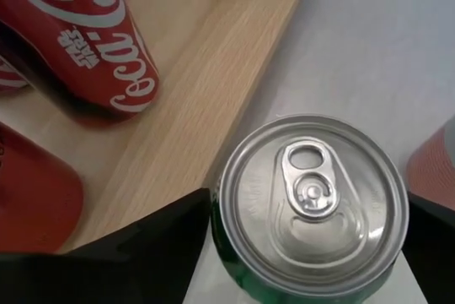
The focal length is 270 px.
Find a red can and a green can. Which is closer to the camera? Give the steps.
Red can: pixel (69, 41), depth ~ 11.3 cm
Green can: pixel (310, 208), depth ~ 7.8 cm
Comparison: 7.8 < 11.3
Closer: green can
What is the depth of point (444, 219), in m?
0.076
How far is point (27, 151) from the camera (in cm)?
10.8
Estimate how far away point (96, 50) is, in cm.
12.4
